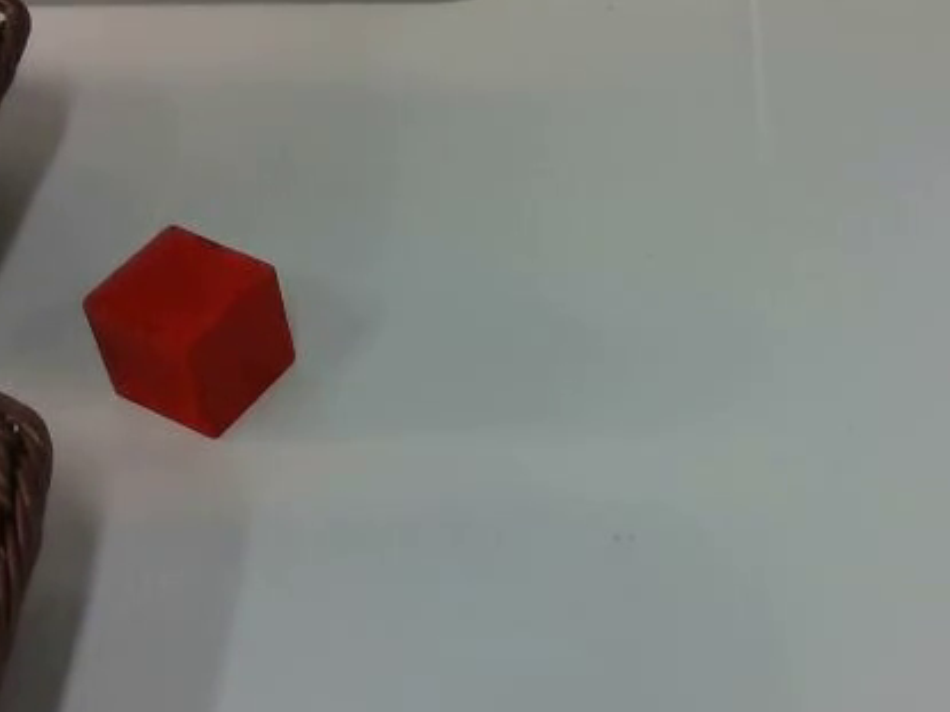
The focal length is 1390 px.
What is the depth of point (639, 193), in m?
0.61
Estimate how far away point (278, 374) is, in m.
0.54
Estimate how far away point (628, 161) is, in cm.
62.6
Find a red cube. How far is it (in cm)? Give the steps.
Position in the image: (188, 328)
Endpoints: (128, 262), (261, 395)
Span in pixels = sqrt((261 - 128)^2 + (395 - 262)^2) = 188 px
Real span: about 6.7 cm
Depth = focal length * real span / span in pixels = 1390 * 6.7 / 188 = 49.5 cm
